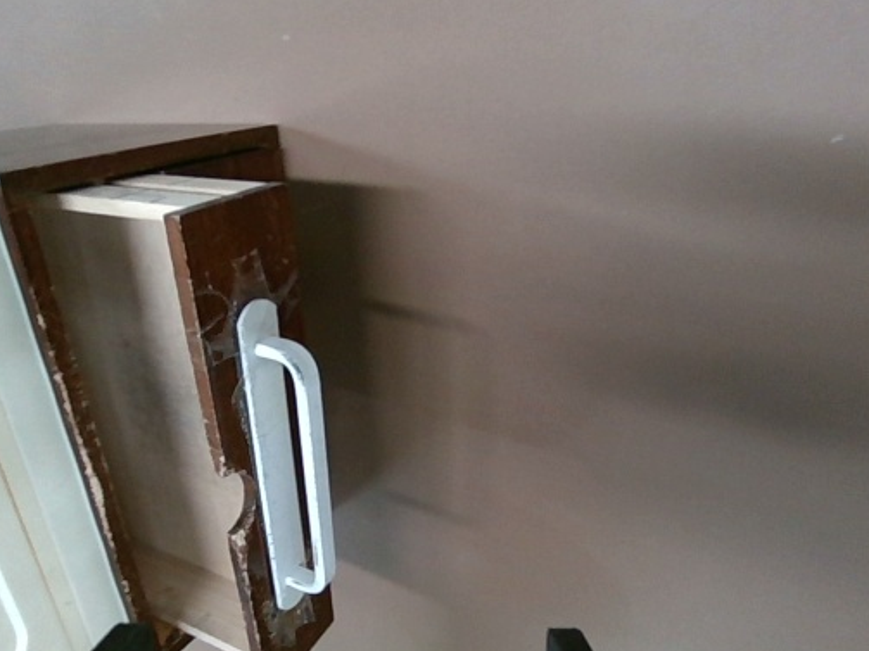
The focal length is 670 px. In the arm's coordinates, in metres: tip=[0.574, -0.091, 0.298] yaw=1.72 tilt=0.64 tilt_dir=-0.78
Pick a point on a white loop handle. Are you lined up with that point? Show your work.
White loop handle: at (289, 458)
Where the gripper would land if lowered straight down: (633, 252)
Offset right in the picture ≈ -0.149 m
Offset up in the picture ≈ -0.108 m
Picture right, in the arm's axes = (cos(yaw), sin(yaw)) = (cos(1.72), sin(1.72)) = (-0.149, 0.989)
Picture up, in the arm's axes = (-sin(yaw), cos(yaw)) = (-0.989, -0.149)
Move = offset right × picture right + offset up × picture up = -0.149 × (-0.149, 0.989) + (-0.108) × (-0.989, -0.149) = (0.129, -0.131) m
Goal = tip + move = (0.574, -0.091) + (0.129, -0.131) = (0.703, -0.222) m
Length of the move = √(0.129² + (-0.131)²) = 0.184 m
Lined up (within 0.02 m)? 0.184 ≥ 0.02, so no
